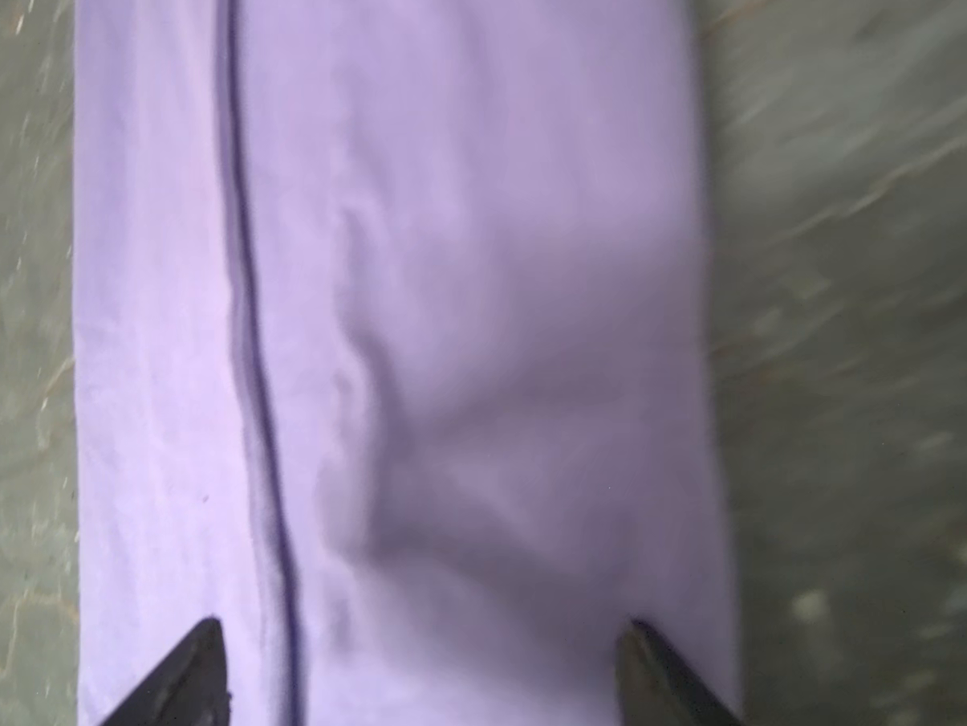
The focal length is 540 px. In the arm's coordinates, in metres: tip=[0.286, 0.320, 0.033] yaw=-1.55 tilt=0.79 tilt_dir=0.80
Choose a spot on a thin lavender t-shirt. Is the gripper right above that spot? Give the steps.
Thin lavender t-shirt: at (396, 441)
Going straight down, the gripper lands at: (477, 604)
Gap right in the image ~ -0.018 m
Gap up in the image ~ 0.029 m
Image right, in the arm's axes = (cos(yaw), sin(yaw)) = (cos(-1.55), sin(-1.55)) = (0.021, -1.000)
Image up, in the arm's axes = (-sin(yaw), cos(yaw)) = (1.000, 0.021)
Move = gap right * image right + gap up * image up = -0.018 * (0.021, -1.000) + 0.029 * (1.000, 0.021) = (0.029, 0.019) m
Goal = tip + move = (0.286, 0.320) + (0.029, 0.019) = (0.315, 0.339) m
Distance to move = sqrt(0.029**2 + 0.019**2) = 0.035 m
Lined up (within 0.02 m)? 0.035 >= 0.02, so no
